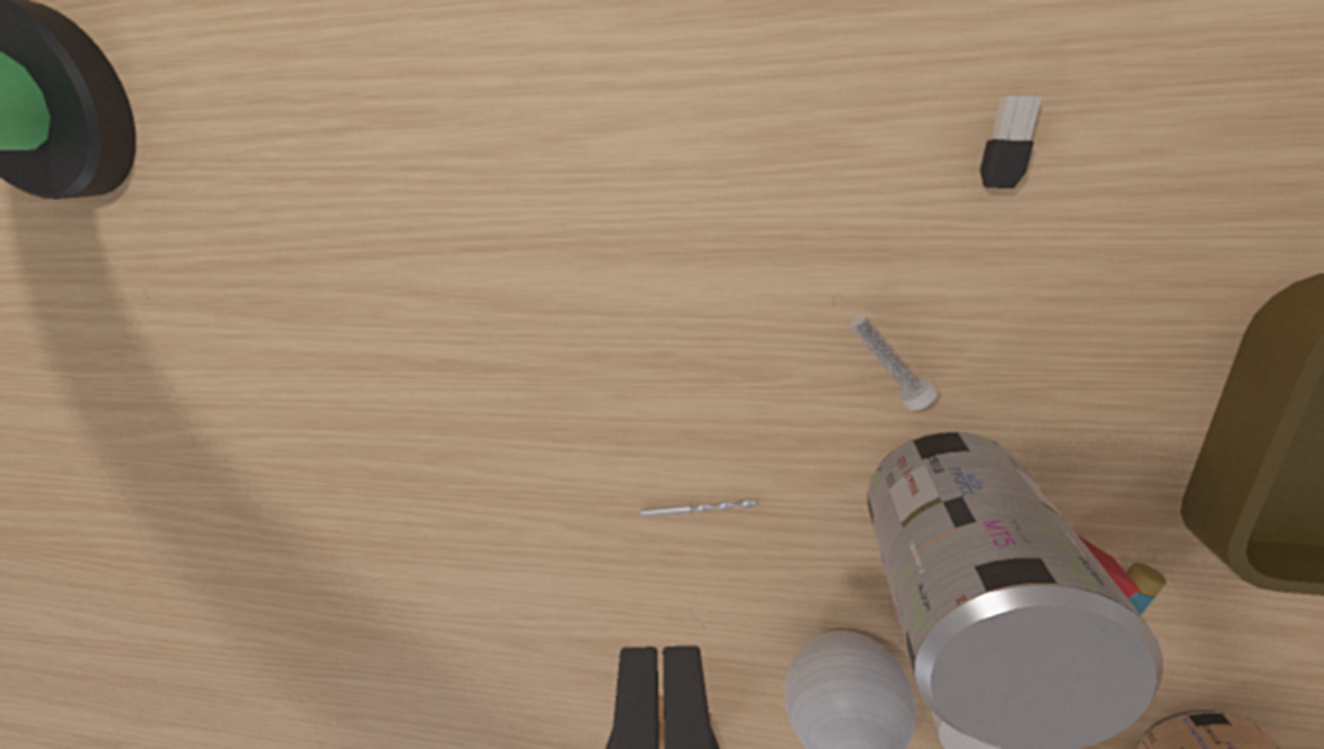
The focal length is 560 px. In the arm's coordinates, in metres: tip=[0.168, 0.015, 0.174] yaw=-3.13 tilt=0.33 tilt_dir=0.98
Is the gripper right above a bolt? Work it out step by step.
Bolt: at (895, 367)
Spot straight below the gripper: (723, 348)
Gap right in the image ≈ 0.078 m
Gap up in the image ≈ -0.002 m
Image right, in the arm's axes = (cos(yaw), sin(yaw)) = (cos(-3.13), sin(-3.13)) = (-1.000, -0.012)
Image up, in the arm's axes = (-sin(yaw), cos(yaw)) = (0.012, -1.000)
Move = gap right · image right + gap up · image up = 0.078 · (-1.000, -0.012) + (-0.002) · (0.012, -1.000) = (-0.078, 0.001) m
Goal = tip + move = (0.168, 0.015) + (-0.078, 0.001) = (0.090, 0.016) m
Distance to move = √((-0.078)² + 0.001²) = 0.078 m
Lined up (within 0.02 m)? 0.078 ≥ 0.02, so no
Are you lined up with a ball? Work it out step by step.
Ball: at (848, 695)
Spot straight below the gripper: (723, 348)
Gap right in the image ≈ 0.069 m
Gap up in the image ≈ -0.158 m
Image right, in the arm's axes = (cos(yaw), sin(yaw)) = (cos(-3.13), sin(-3.13)) = (-1.000, -0.012)
Image up, in the arm's axes = (-sin(yaw), cos(yaw)) = (0.012, -1.000)
Move = gap right · image right + gap up · image up = 0.069 · (-1.000, -0.012) + (-0.158) · (0.012, -1.000) = (-0.071, 0.157) m
Goal = tip + move = (0.168, 0.015) + (-0.071, 0.157) = (0.097, 0.172) m
Distance to move = √((-0.071)² + 0.157²) = 0.172 m
Lined up (within 0.02 m)? 0.172 ≥ 0.02, so no
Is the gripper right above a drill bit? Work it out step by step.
Drill bit: at (695, 507)
Spot straight below the gripper: (723, 348)
Gap right in the image ≈ -0.012 m
Gap up in the image ≈ -0.093 m
Image right, in the arm's axes = (cos(yaw), sin(yaw)) = (cos(-3.13), sin(-3.13)) = (-1.000, -0.012)
Image up, in the arm's axes = (-sin(yaw), cos(yaw)) = (0.012, -1.000)
Move = gap right · image right + gap up · image up = -0.012 · (-1.000, -0.012) + (-0.093) · (0.012, -1.000) = (0.011, 0.093) m
Goal = tip + move = (0.168, 0.015) + (0.011, 0.093) = (0.179, 0.108) m
Distance to move = √(0.011² + 0.093²) = 0.094 m
Lined up (within 0.02 m)? 0.094 ≥ 0.02, so no
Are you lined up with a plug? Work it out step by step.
Plug: at (1009, 142)
Spot straight below the gripper: (723, 348)
Gap right in the image ≈ 0.106 m
Gap up in the image ≈ 0.092 m
Image right, in the arm's axes = (cos(yaw), sin(yaw)) = (cos(-3.13), sin(-3.13)) = (-1.000, -0.012)
Image up, in the arm's axes = (-sin(yaw), cos(yaw)) = (0.012, -1.000)
Move = gap right · image right + gap up · image up = 0.106 · (-1.000, -0.012) + 0.092 · (0.012, -1.000) = (-0.105, -0.093) m
Goal = tip + move = (0.168, 0.015) + (-0.105, -0.093) = (0.063, -0.078) m
Distance to move = √((-0.105)² + (-0.093)²) = 0.140 m
Lined up (within 0.02 m)? 0.140 ≥ 0.02, so no
